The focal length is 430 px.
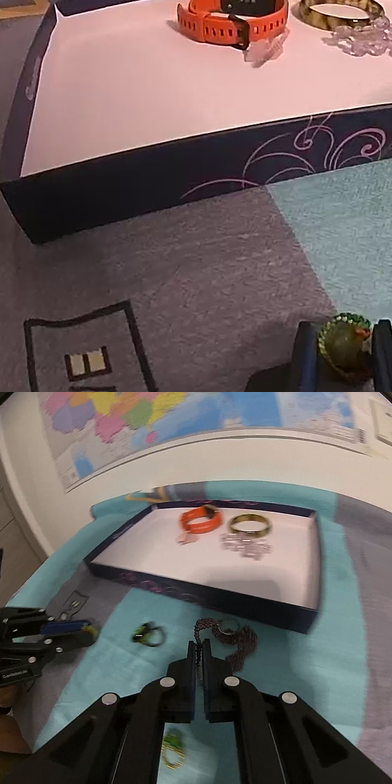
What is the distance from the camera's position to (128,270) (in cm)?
15.3

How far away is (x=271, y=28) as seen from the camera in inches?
9.84

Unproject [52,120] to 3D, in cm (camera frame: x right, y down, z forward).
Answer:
(-7.8, -3.9, 21.9)

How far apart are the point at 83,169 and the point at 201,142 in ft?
0.138

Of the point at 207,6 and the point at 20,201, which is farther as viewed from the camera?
the point at 207,6

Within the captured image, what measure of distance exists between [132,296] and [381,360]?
8.5cm

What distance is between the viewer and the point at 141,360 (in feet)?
0.422

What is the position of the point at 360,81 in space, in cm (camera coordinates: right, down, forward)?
(8.7, -6.4, 22.0)

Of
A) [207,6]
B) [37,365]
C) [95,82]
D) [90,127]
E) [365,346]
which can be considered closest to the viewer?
[365,346]

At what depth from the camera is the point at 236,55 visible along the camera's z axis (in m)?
0.246

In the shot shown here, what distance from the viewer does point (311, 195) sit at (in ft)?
0.549

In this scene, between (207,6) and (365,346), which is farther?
(207,6)

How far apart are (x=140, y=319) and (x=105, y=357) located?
0.018 m

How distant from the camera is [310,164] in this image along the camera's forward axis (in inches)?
6.71

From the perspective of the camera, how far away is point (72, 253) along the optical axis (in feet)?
0.527

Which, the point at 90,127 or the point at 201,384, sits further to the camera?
the point at 90,127

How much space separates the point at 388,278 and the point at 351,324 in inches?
1.29

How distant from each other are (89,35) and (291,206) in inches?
8.03

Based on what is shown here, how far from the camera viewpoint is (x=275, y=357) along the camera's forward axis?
0.124 m

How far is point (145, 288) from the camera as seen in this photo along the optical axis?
147mm

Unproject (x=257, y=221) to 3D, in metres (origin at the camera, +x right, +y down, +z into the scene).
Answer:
(0.023, 0.009, 0.161)

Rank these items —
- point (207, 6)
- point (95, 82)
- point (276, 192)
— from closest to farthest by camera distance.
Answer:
1. point (276, 192)
2. point (95, 82)
3. point (207, 6)

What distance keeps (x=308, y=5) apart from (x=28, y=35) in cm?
22.0
